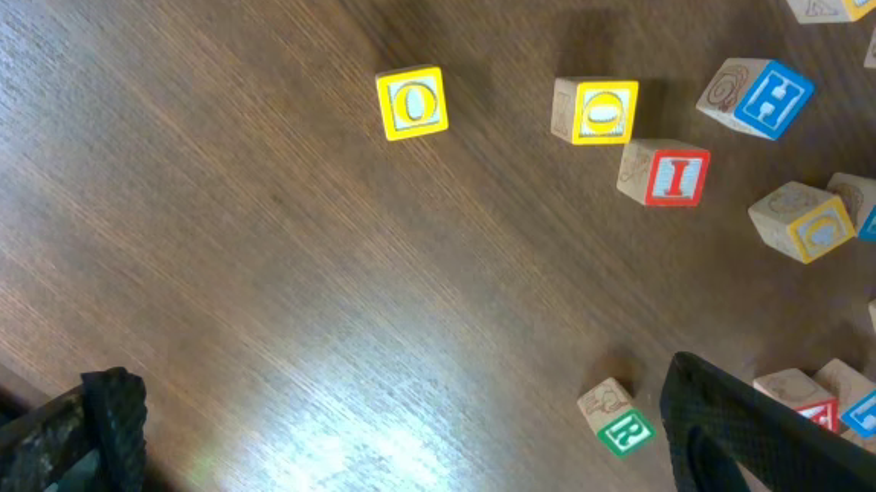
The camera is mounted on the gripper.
Q1. If the yellow cube at pixel 409,87 stays put and the wooden cube at pixel 800,217 is nudged so they separate, which way is the wooden cube at pixel 800,217 nudged, left or right, as the camera sees it?
A1. Right

Q2. In pixel coordinates with the origin at the top-left and y increasing downward, which has the larger y value: the wooden cube at pixel 800,217 or the yellow cube at pixel 409,87?
A2. The wooden cube

Q3. Would a right-to-left scan of this photo reach the wooden cube at pixel 800,217 before the yellow cube at pixel 409,87?
A3. Yes

Q4. Suppose the picture is drawn on a screen starting at its top row. Which shows up first, the wooden cube at pixel 800,217 or the yellow cube at pixel 409,87?
A4. The yellow cube

